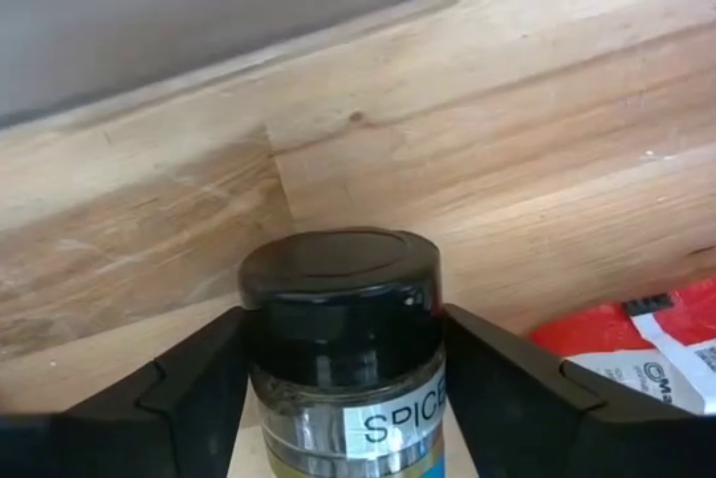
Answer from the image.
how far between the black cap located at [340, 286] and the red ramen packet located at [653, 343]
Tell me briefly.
~0.096 m

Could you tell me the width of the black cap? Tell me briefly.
Maybe 0.040 m.

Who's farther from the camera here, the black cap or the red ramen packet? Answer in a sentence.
My answer is the red ramen packet.

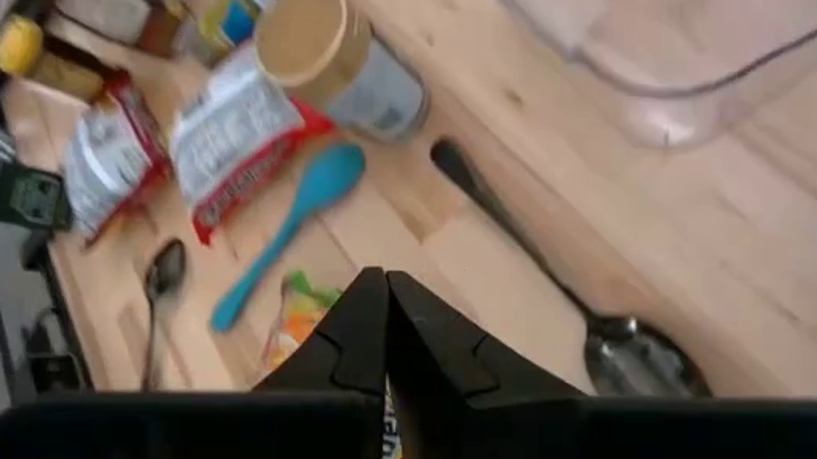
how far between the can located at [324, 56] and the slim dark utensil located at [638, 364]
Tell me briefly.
~0.214 m

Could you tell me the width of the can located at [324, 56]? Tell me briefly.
Maybe 0.050 m.

